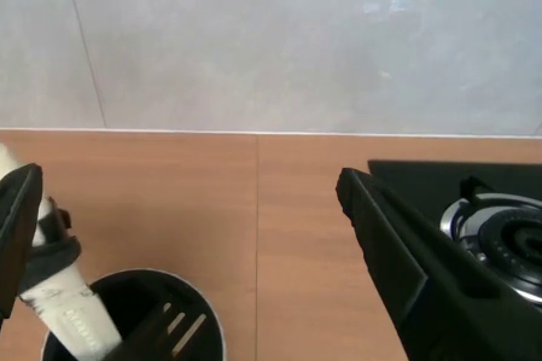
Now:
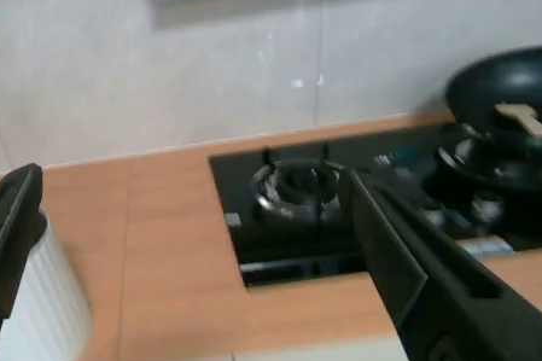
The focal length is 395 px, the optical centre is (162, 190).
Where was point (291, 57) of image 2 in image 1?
out of view
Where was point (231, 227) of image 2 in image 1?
hidden
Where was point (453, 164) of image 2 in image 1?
out of view
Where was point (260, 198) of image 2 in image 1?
hidden
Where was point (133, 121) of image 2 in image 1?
[274, 94]
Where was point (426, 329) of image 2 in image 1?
on the gripper
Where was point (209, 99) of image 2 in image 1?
[391, 81]
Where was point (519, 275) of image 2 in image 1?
out of view
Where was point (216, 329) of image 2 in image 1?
out of view
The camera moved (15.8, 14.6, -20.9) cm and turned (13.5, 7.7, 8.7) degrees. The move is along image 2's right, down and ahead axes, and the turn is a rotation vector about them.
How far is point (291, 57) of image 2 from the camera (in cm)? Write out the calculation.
Same point in image 1: out of view, so can't triangulate
Depth by eye ~ 87.9 cm
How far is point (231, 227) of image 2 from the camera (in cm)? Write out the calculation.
Same point in image 1: hidden, so can't triangulate
Depth by eye ~ 70.5 cm
